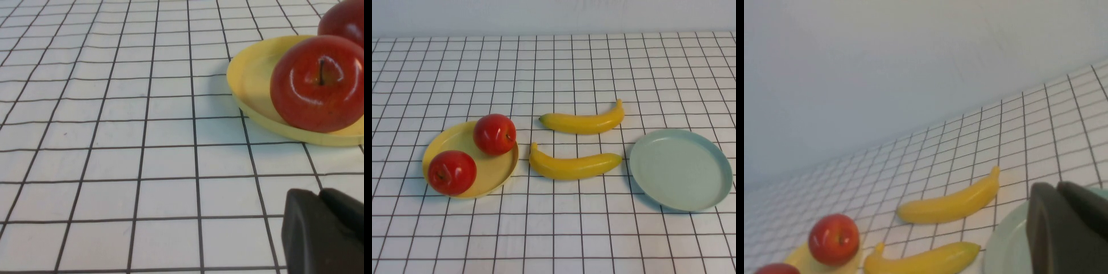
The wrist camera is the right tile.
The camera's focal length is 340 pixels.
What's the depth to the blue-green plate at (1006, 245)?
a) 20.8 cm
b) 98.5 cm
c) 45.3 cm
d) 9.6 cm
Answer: c
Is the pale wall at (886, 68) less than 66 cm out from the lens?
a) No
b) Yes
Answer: a
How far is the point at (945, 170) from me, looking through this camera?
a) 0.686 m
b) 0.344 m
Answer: a
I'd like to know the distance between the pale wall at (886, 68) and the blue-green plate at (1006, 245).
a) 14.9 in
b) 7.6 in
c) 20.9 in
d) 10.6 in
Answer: c
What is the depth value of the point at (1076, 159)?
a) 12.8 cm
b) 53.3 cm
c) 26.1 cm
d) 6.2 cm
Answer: b
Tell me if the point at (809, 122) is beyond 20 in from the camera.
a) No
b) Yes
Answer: b
